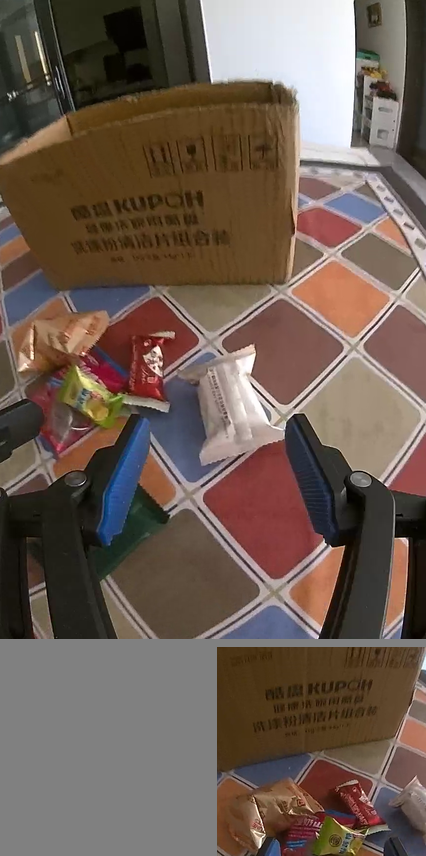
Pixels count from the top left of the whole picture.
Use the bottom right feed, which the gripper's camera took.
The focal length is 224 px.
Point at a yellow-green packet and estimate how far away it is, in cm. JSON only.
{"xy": [338, 839], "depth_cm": 16.1}
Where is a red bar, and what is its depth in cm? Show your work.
Location: (358, 807)
Edges: (349, 811), (369, 799)
Span in the image = √((369 − 349)² + (811 − 799)²) = 23 px
Physical span ≈ 2.1 cm
Distance from the camera = focal length × physical span / span in the image = 224 × 2.1 / 23 = 20.5 cm
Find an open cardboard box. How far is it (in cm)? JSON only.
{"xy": [298, 683], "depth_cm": 17.6}
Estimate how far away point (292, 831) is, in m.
0.18
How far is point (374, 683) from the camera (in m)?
0.20
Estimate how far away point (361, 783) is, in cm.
23.5
